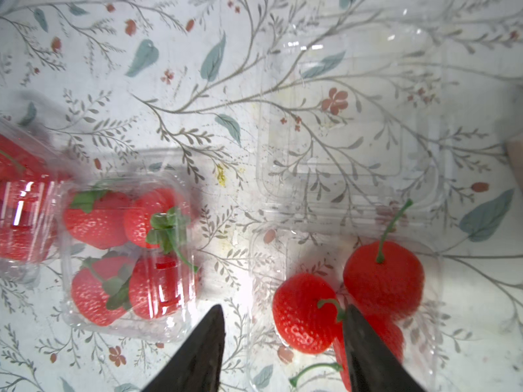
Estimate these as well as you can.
Query: How should I move — left/right, up/down — so the gripper aims at the glossy red strawberry near (307,325)? Reply in plain English.
Result: Just 1.1 cm to the right and 2.4 cm down.
Query: If the gripper moves 10 cm in the direction it points, is it still short of the container near (126,218), or not? Reply YES or NO.
Result: NO.
Query: Robot, how far forward along the tool axis is the glossy red strawberry near (307,325) from your fingertips? Reply in plain English.
Result: Close to 1.3 cm.
Query: Relative to the gripper, is the container near (126,218) on the left? Reply YES or NO.
Result: YES.
